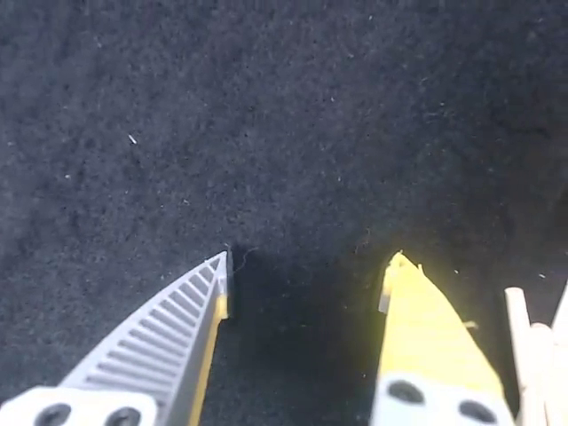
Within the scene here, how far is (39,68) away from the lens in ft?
0.39

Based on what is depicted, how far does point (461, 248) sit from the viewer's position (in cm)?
13.0

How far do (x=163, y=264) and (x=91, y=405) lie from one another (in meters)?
0.06

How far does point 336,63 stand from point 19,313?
0.13m

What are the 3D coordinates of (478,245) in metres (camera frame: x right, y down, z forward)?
(0.063, 0.011, 0.130)

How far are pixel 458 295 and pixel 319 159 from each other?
0.06 metres

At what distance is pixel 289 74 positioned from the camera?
0.398 ft

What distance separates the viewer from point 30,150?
0.399ft

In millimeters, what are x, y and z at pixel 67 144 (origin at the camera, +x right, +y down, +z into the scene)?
(-65, -21, 122)

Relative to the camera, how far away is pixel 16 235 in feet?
0.41

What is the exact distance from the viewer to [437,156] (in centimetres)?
12.6

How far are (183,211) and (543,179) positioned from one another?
0.11 m

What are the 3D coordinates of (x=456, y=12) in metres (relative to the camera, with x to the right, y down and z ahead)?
(0.052, -0.060, 0.121)

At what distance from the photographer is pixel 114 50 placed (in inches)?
4.66

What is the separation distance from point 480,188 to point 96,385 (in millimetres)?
118

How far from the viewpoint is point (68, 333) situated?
129 mm

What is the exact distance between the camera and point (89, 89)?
12.0cm

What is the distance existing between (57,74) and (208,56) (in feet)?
0.15
